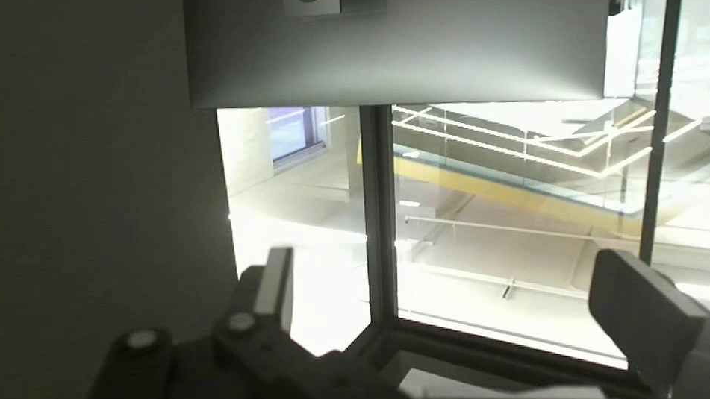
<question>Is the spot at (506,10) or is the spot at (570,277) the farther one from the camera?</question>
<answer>spot at (570,277)</answer>
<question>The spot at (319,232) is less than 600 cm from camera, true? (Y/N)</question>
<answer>Y</answer>
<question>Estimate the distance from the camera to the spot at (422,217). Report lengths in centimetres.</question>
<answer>475</answer>
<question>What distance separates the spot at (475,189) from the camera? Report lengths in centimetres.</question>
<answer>459</answer>
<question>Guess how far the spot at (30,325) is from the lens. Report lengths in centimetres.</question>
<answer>120</answer>
